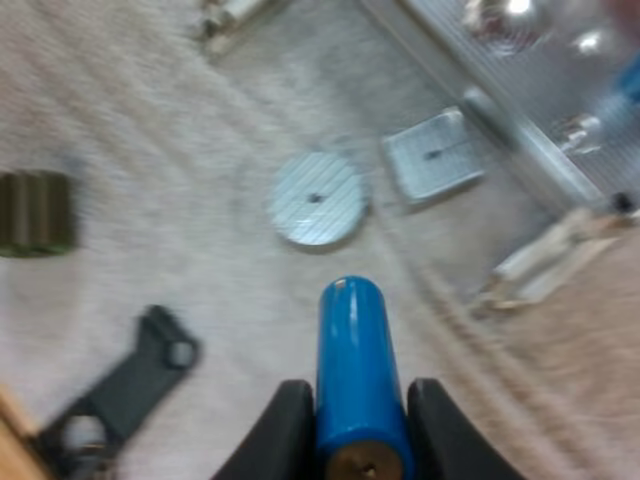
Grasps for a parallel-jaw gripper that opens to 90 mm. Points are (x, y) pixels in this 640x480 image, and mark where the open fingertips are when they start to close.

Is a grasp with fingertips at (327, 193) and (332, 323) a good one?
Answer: No

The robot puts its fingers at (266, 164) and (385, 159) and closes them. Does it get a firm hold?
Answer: No

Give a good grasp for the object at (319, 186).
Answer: [[259, 208], [380, 208]]

